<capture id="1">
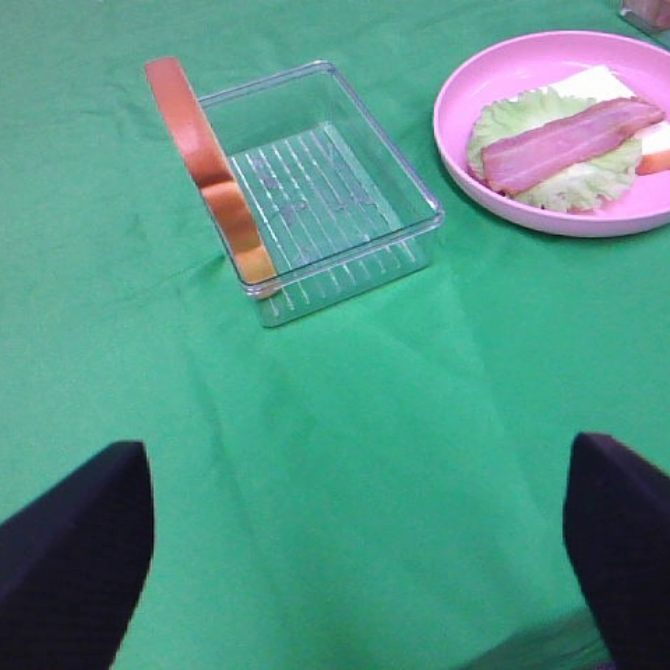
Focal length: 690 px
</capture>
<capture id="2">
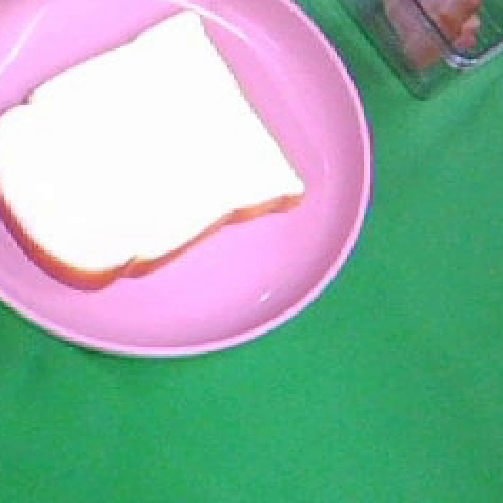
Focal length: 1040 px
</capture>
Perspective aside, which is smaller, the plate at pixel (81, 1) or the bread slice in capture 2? The bread slice
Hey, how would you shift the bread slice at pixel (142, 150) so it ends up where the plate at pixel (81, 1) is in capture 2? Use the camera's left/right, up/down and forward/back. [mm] 29 millimetres to the left, 79 millimetres up, 28 millimetres forward
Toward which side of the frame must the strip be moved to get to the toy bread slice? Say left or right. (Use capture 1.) Right
